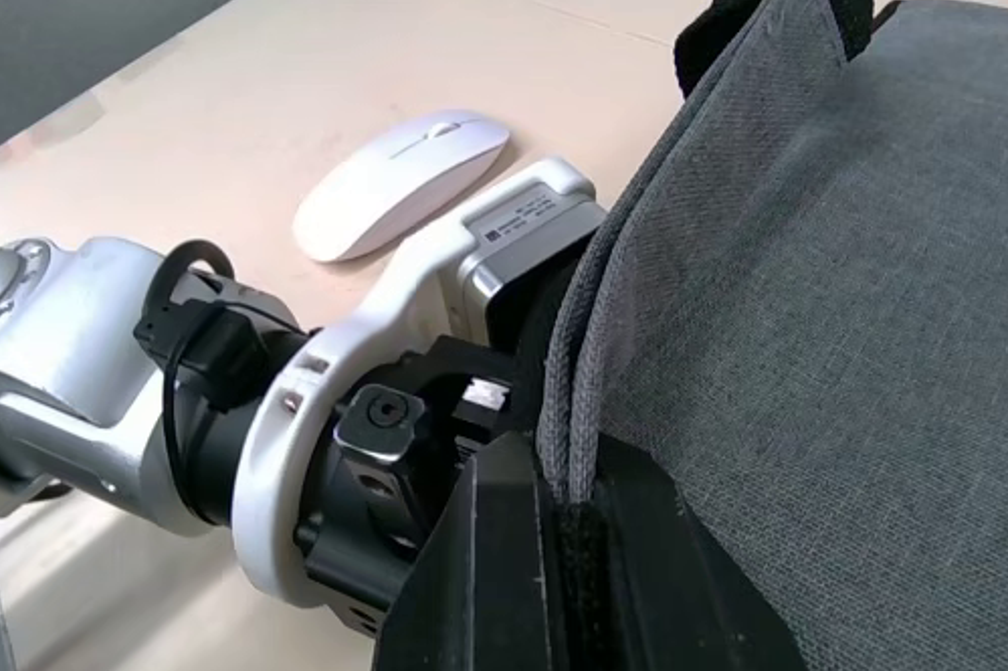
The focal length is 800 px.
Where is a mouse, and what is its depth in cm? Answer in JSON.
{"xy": [425, 160], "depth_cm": 36.3}
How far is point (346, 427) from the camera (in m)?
0.138
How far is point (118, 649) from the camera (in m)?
0.246
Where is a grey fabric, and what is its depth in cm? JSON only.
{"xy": [847, 308], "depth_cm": 11.7}
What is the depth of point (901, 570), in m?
0.095
